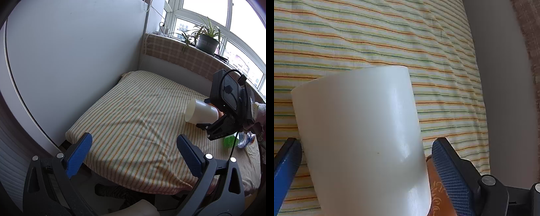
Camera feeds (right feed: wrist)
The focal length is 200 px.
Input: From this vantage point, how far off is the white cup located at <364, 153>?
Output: approximately 3.5 inches
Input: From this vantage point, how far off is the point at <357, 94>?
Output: approximately 3.4 inches
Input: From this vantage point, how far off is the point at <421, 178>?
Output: approximately 4.2 inches
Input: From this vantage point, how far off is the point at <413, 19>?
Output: approximately 8.3 inches
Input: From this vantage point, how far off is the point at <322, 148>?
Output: approximately 3.5 inches
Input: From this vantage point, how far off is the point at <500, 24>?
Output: approximately 13.7 inches
